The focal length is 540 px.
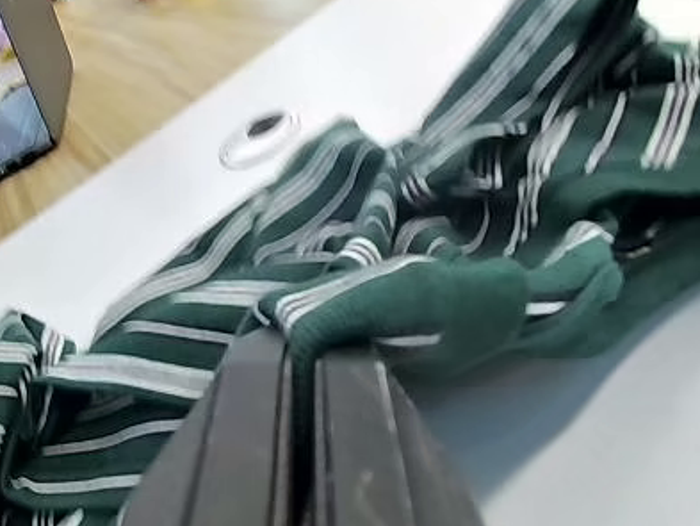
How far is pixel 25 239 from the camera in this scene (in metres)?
0.352

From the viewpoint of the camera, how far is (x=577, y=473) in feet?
0.477

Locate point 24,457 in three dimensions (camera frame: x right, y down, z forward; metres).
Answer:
(-0.109, 0.065, 0.168)

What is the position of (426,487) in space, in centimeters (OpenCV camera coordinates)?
(0.9, 2.6, 6.3)

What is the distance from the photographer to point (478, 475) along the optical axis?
0.497 feet

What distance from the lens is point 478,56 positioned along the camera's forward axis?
0.226 metres

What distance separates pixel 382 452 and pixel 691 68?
0.190 metres

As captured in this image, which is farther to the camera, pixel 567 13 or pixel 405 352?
pixel 567 13

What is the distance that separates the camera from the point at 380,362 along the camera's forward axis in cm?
7.7

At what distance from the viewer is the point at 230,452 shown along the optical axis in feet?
0.207

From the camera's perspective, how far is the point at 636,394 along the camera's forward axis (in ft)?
0.507

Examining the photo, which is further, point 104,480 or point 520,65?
point 520,65

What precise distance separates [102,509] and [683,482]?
15.1 centimetres

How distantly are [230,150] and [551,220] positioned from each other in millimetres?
214

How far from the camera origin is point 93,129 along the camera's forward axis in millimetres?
467

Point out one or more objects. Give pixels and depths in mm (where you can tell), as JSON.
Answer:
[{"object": "T-shirt", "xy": [417, 309], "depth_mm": 89}, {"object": "laptop", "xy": [16, 31]}]

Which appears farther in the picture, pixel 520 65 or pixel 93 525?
pixel 520 65
